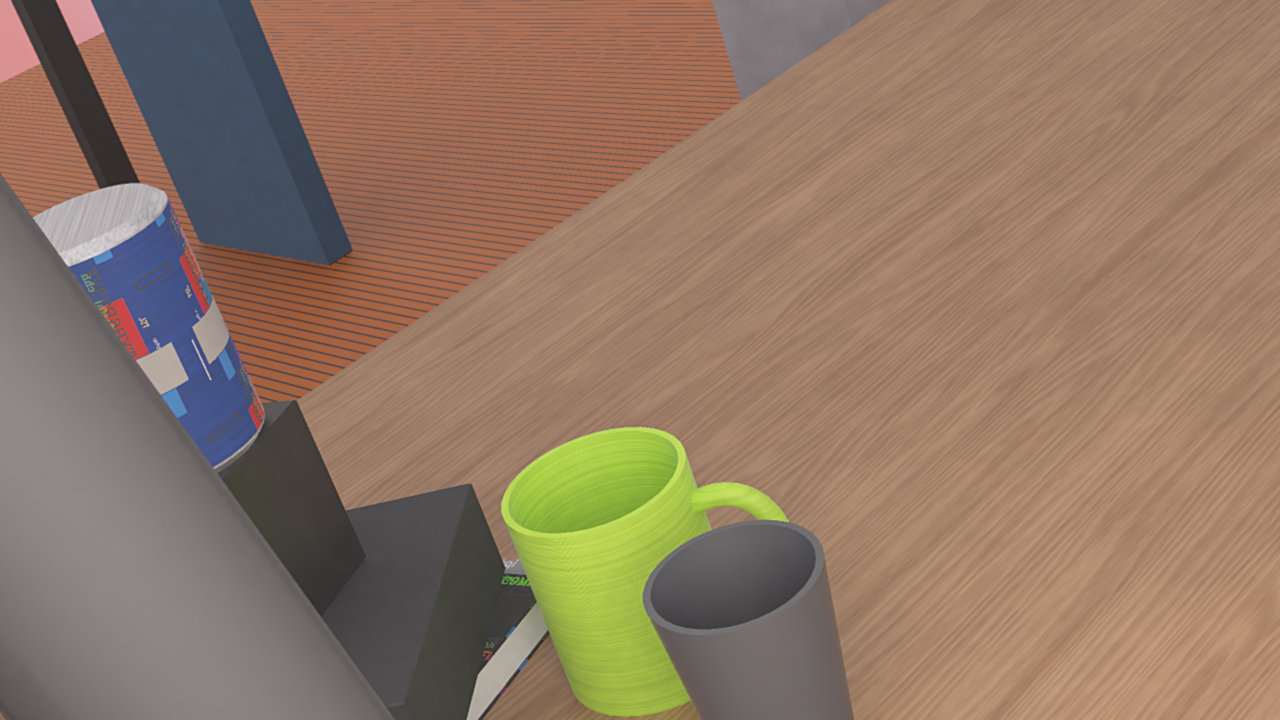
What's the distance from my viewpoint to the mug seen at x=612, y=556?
Roughly 74.0 cm.
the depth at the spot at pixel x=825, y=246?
Roughly 113.2 cm.
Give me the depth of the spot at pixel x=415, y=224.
Roughly 316.2 cm.
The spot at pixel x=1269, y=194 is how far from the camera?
Roughly 101.7 cm.
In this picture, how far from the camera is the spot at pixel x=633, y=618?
Roughly 75.4 cm.
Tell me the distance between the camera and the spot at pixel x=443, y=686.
Roughly 75.8 cm.
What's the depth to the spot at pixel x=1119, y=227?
Roughly 103.6 cm.
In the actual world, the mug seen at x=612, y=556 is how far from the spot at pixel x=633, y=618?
Roughly 3.2 cm.
